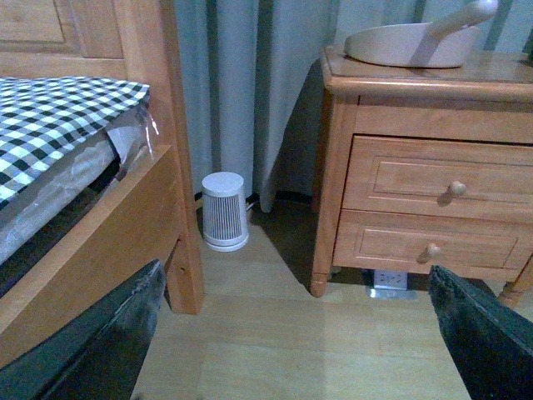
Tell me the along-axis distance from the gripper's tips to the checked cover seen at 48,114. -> Estimated 0.238 m.
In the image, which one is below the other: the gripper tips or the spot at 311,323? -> The spot at 311,323 appears below the gripper tips in the image.
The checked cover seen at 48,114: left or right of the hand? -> Left, that's it.
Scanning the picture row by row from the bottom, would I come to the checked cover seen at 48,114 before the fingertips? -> No.
